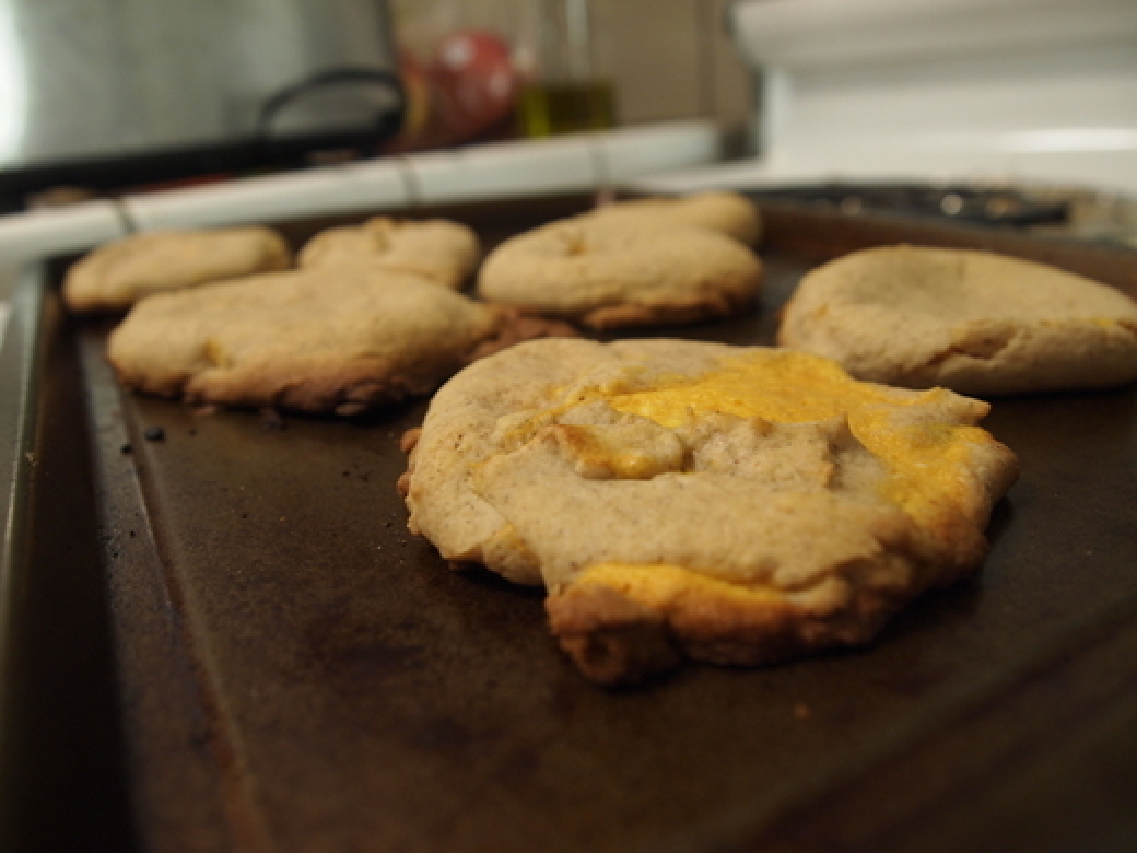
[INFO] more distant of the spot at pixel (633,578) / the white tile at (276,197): white tile at (276,197)
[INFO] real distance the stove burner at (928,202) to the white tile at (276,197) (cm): 30.4
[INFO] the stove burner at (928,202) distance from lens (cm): 57.3
